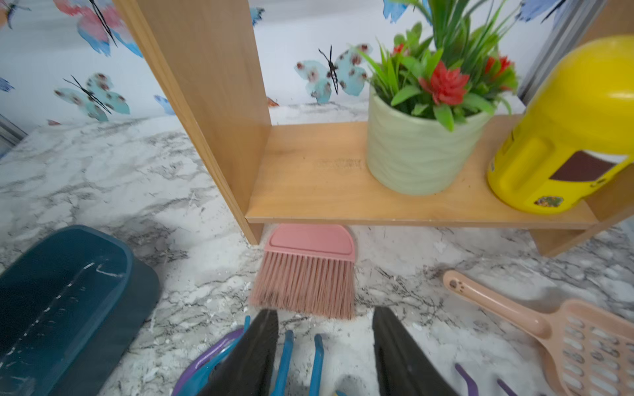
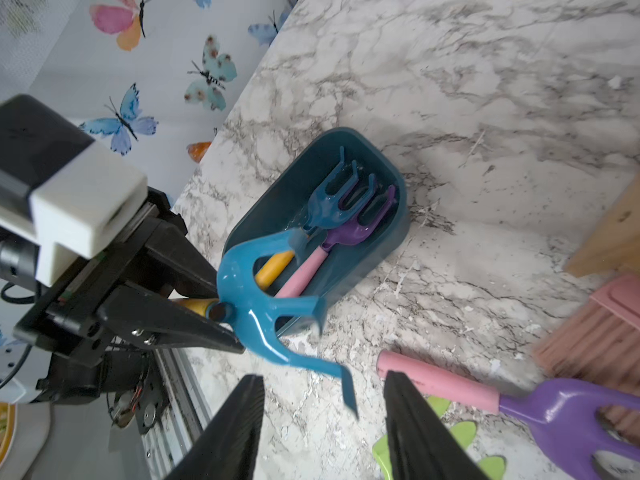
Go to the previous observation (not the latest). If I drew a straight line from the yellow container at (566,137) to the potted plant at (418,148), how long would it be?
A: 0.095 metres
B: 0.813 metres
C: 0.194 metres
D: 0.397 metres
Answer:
A
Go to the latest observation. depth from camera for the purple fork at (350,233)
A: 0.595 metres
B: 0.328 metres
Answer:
B
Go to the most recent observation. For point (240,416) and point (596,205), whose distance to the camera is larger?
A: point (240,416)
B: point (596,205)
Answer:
B
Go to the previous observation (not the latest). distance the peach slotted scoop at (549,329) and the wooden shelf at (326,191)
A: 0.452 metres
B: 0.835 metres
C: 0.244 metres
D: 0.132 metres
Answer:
C
